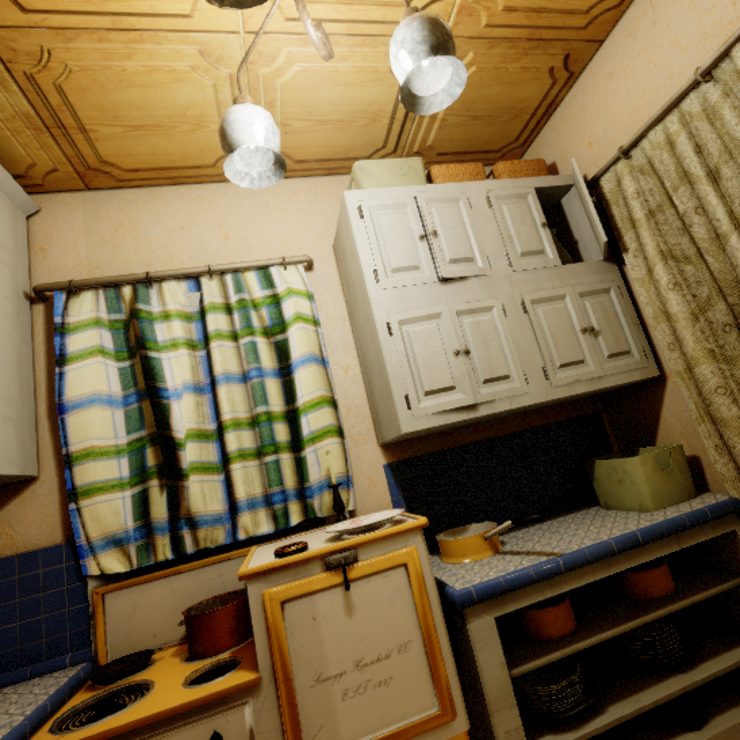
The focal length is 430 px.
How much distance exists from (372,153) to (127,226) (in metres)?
1.35

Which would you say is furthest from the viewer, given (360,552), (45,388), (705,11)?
(45,388)

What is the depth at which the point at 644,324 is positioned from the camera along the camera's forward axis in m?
2.07

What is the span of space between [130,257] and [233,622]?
5.66 ft

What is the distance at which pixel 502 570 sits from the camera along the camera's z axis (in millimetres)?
1538

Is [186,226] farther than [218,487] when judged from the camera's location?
Yes

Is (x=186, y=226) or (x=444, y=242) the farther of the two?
(x=186, y=226)

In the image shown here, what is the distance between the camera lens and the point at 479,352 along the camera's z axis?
183 cm

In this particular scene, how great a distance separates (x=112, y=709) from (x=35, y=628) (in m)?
0.65

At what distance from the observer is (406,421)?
67.8 inches

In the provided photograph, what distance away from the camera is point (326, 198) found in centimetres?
246

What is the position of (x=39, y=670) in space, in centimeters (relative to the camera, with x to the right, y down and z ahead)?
(-122, 111, 168)

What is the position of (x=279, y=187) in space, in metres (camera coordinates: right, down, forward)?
(-0.51, -1.03, 2.42)

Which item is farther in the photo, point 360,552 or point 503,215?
point 503,215

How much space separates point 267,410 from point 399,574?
0.96 m

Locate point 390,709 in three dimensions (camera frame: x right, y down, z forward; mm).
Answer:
(62, 1008, 1322)

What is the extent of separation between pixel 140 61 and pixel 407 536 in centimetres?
201

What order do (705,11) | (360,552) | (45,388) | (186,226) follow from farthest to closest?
1. (186,226)
2. (45,388)
3. (705,11)
4. (360,552)

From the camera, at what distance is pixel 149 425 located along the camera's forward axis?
198 centimetres

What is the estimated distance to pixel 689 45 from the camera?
5.33 ft

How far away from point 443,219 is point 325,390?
967mm

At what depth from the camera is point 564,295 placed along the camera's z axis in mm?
1997

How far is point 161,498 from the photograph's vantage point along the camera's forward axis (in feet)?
6.29
